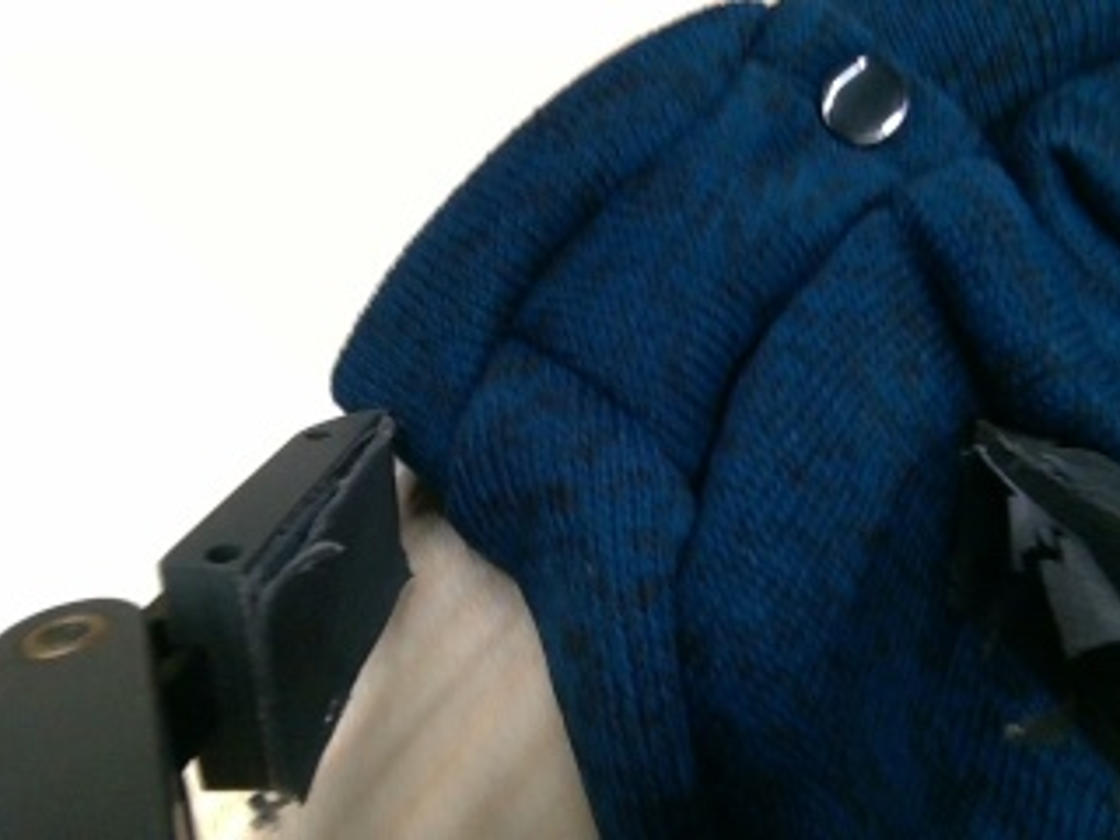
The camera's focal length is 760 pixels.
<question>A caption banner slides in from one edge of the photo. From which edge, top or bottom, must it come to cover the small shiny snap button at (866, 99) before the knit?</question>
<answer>top</answer>
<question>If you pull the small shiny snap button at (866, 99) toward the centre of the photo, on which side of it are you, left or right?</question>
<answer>left</answer>
